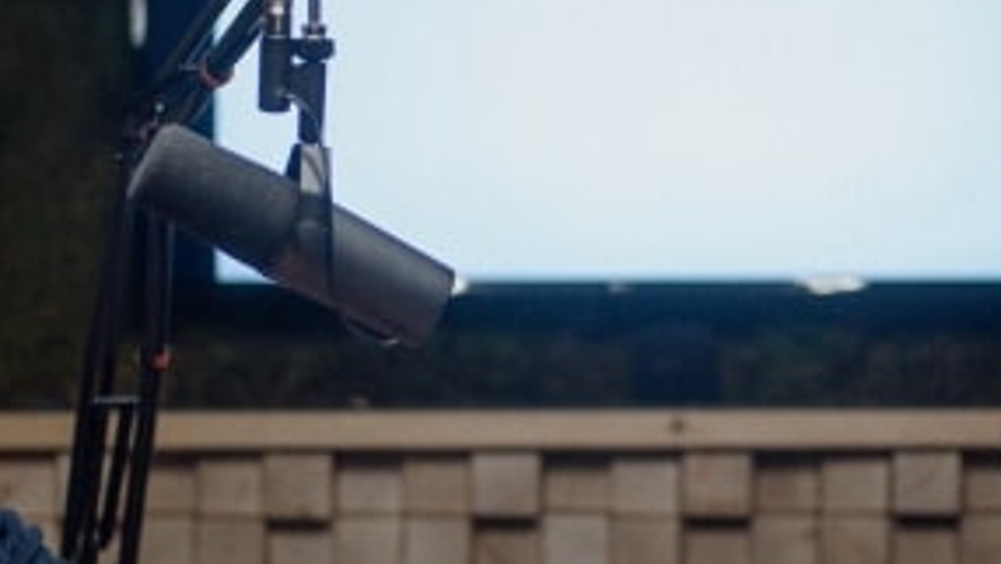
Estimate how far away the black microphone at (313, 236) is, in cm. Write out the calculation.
Edge pixels: (143, 154), (444, 318)
True span parallel to the image plane ≈ 25.6 cm
Span in pixels = sqrt((444 - 143)^2 + (318 - 154)^2) = 343 px
Focal length ≈ 2400 px
Depth = focal length * true span / span in pixels = 2400 * 25.6 / 343 = 179.1 cm
